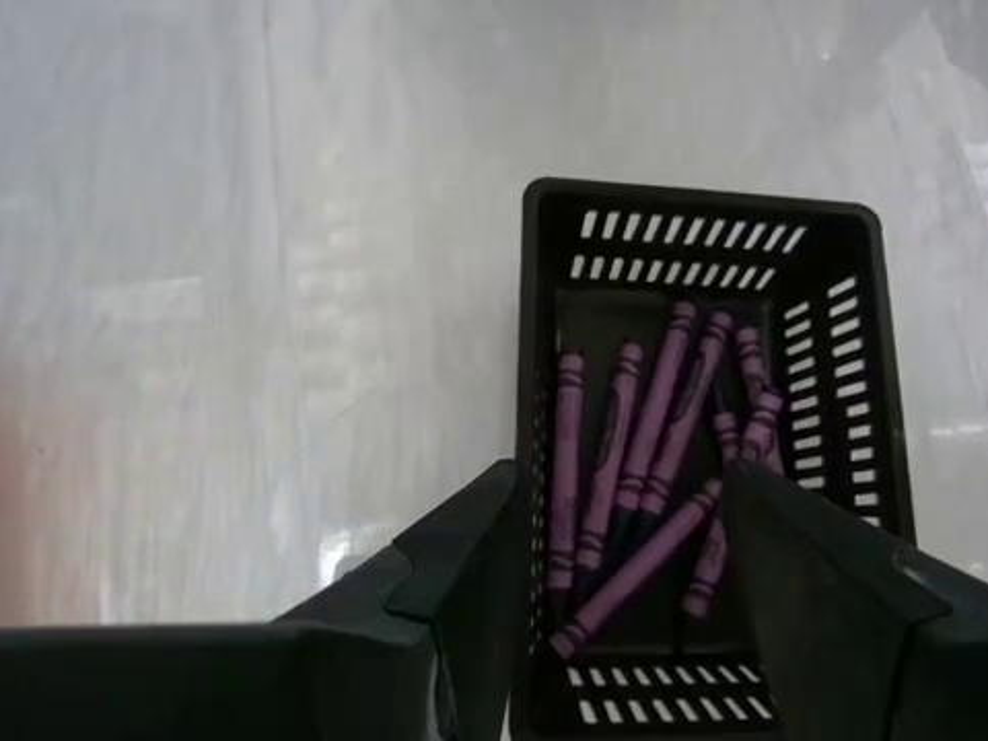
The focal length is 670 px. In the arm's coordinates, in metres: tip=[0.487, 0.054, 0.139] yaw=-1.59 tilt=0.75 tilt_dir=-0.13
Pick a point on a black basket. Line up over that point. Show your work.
Black basket: pixel (836, 330)
Where the gripper would land: (563, 569)
Offset right in the picture ~ 0.088 m
Offset up in the picture ~ 0.074 m
Picture right, in the arm's axes = (cos(yaw), sin(yaw)) = (cos(-1.59), sin(-1.59)) = (-0.019, -1.000)
Picture up, in the arm's axes = (-sin(yaw), cos(yaw)) = (1.000, -0.019)
Move = offset right * picture right + offset up * picture up = 0.088 * (-0.019, -1.000) + 0.074 * (1.000, -0.019) = (0.072, -0.089) m
Goal = tip + move = (0.487, 0.054) + (0.072, -0.089) = (0.559, -0.035) m
Length of the move = sqrt(0.072**2 + (-0.089)**2) = 0.114 m
Lined up before the move (within 0.02 m)? 0.114 >= 0.02, so no
